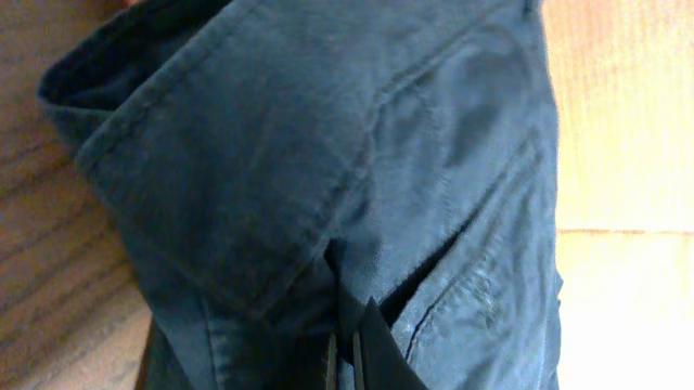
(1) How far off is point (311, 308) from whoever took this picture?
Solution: 10.4 cm
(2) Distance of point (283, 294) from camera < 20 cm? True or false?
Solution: True
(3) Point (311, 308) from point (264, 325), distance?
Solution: 1.4 cm
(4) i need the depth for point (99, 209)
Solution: 9.2 cm
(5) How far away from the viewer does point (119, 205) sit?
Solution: 9.2 cm
